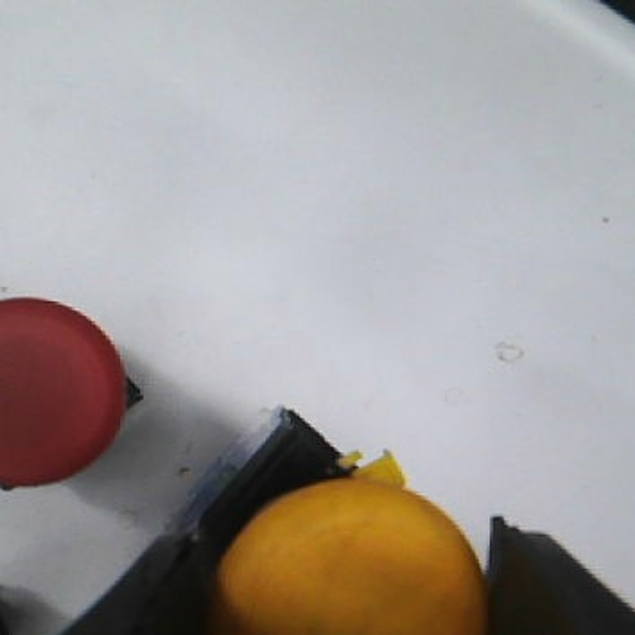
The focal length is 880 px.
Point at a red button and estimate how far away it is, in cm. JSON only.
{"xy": [24, 386], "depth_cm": 17.4}
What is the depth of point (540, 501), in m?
0.28
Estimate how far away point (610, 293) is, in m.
0.29
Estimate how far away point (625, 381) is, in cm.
28.5
